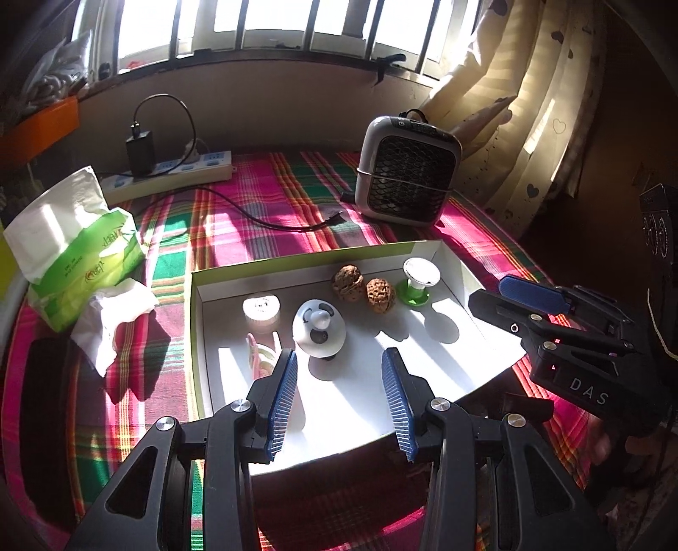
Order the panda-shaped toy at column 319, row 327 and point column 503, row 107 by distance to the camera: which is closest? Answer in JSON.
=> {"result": "panda-shaped toy at column 319, row 327"}
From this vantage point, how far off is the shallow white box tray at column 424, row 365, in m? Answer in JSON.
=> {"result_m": 0.194}
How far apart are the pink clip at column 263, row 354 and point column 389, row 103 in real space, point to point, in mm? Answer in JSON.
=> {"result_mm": 606}
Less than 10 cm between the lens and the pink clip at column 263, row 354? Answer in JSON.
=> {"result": false}
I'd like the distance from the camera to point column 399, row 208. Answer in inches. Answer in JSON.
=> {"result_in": 11.9}
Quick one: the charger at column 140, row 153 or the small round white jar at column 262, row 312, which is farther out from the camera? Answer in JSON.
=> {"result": "charger"}
